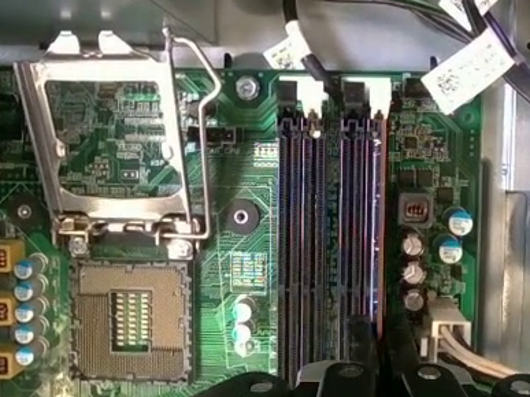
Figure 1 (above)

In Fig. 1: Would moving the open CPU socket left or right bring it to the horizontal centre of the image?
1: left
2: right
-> 2: right
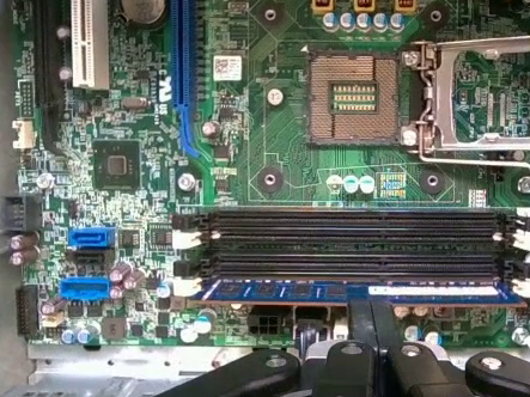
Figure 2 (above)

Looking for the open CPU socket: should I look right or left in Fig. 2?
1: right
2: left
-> 1: right
